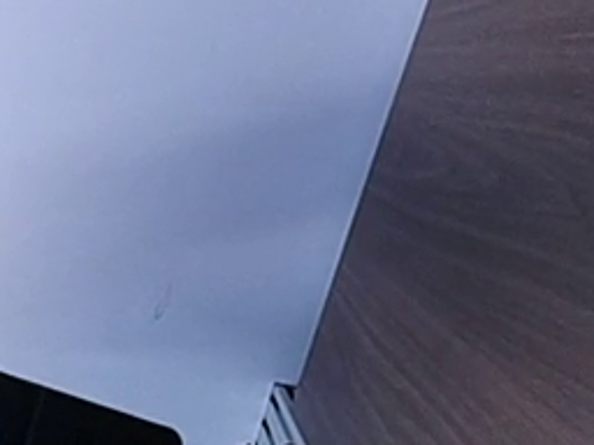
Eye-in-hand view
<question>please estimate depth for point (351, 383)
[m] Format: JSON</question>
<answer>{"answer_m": 0.626}</answer>
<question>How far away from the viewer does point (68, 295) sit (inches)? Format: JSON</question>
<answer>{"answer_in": 29.7}</answer>
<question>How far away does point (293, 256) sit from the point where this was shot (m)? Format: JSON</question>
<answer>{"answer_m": 0.790}</answer>
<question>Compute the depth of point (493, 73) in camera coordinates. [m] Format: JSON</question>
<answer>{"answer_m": 0.535}</answer>
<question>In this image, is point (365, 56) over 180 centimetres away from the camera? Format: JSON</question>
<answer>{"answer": false}</answer>
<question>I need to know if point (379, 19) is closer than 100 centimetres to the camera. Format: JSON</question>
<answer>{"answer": true}</answer>
